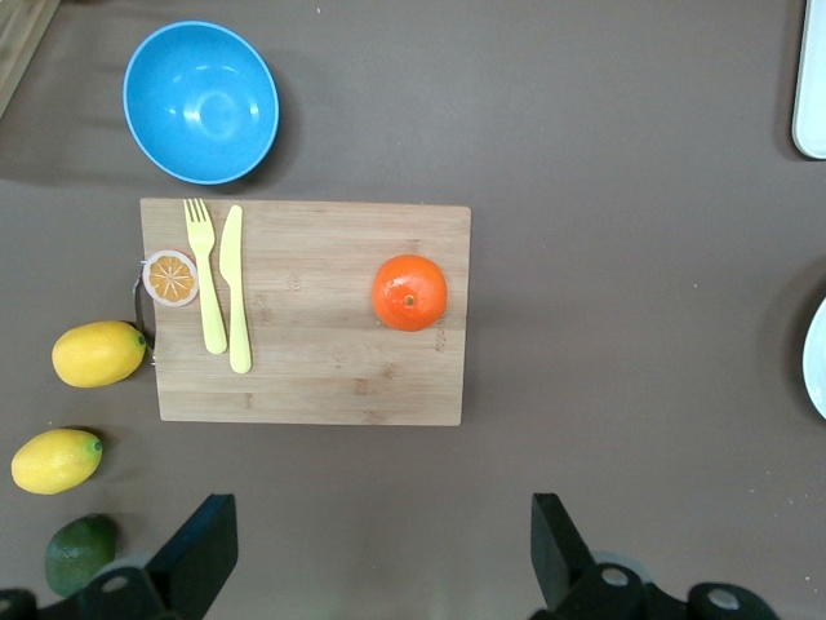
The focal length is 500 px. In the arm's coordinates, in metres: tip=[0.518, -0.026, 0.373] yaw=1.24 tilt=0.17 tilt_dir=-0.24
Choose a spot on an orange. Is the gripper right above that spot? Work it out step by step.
Orange: at (408, 284)
Where the gripper would land: (400, 298)
Offset right in the image ≈ 0.007 m
Offset up in the image ≈ 0.012 m
Image right, in the arm's axes = (cos(yaw), sin(yaw)) = (cos(1.24), sin(1.24)) = (0.325, 0.946)
Image up, in the arm's axes = (-sin(yaw), cos(yaw)) = (-0.946, 0.325)
Move = offset right × image right + offset up × image up = 0.007 × (0.325, 0.946) + 0.012 × (-0.946, 0.325) = (-0.009, 0.011) m
New position = tip + move = (0.518, -0.026) + (-0.009, 0.011) = (0.509, -0.015) m
Distance to move = √((-0.009)² + 0.011²) = 0.014 m
Lined up (within 0.02 m)? 0.014 < 0.02, so yes
